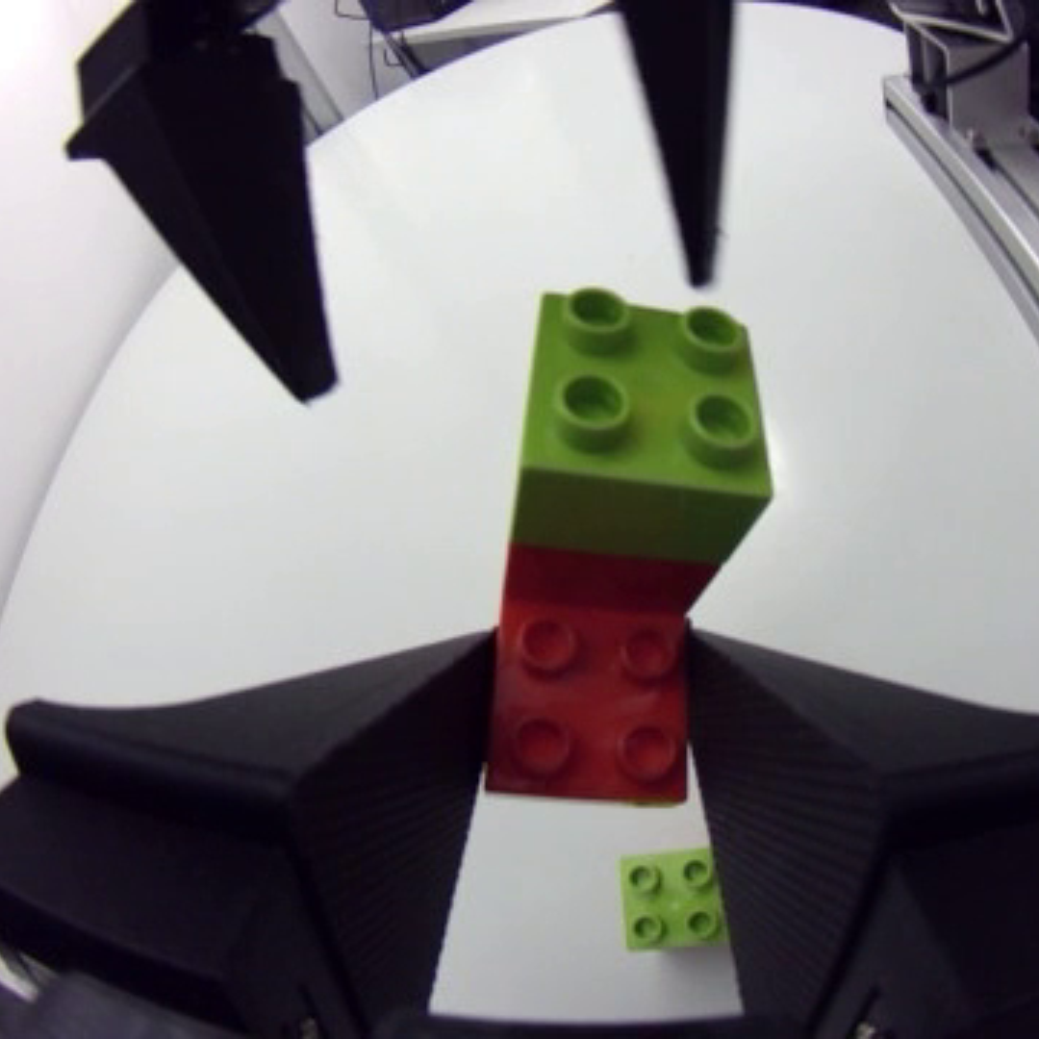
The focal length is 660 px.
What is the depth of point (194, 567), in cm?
37.1
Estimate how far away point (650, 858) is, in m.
0.17
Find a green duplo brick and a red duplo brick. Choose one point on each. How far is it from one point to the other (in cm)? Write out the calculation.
Green duplo brick: at (645, 460), depth: about 7.6 cm
Red duplo brick: at (593, 662), depth: about 10.0 cm
Difference across the image: about 3.2 cm
Depth difference = 10.0 - 7.6 = 2.4 cm
Straight-line distance = sqrt(difference across the image^2 + depth difference^2) = sqrt(3.2^2 + 2.4^2) = 4.0 cm
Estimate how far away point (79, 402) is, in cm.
62.5
